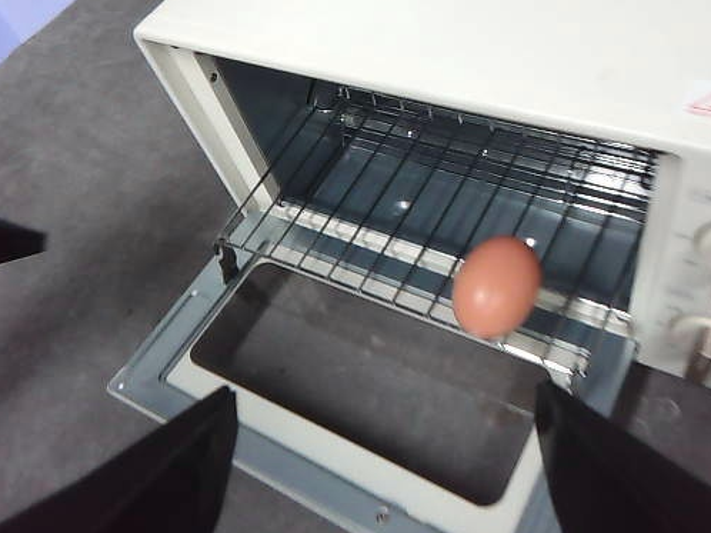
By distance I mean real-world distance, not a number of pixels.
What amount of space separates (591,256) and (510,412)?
11.1 cm

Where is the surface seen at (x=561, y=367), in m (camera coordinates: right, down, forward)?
(0.122, 0.060, 0.377)

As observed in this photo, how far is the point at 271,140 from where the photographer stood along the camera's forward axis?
442mm

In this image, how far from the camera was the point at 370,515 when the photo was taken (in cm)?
38.1

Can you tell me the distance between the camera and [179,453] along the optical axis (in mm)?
96

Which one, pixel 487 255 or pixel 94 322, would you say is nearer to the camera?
pixel 487 255

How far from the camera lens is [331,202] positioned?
0.504 meters

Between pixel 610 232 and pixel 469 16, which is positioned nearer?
pixel 469 16

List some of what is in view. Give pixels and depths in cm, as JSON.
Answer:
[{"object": "cream toaster oven", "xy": [488, 9], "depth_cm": 29.8}, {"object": "reddish-brown egg", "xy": [498, 286], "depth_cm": 33.8}]

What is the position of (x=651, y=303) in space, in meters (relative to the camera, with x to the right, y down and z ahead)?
(0.147, 0.018, 0.314)

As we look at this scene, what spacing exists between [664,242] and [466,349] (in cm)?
17.5

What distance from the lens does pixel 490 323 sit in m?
0.342

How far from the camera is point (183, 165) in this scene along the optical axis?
23.71 inches

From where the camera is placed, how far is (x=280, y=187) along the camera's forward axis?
46.2cm

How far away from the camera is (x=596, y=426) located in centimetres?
9.9

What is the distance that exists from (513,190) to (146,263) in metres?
0.302

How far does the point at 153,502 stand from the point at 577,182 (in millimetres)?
402

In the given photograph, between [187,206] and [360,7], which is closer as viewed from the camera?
[360,7]
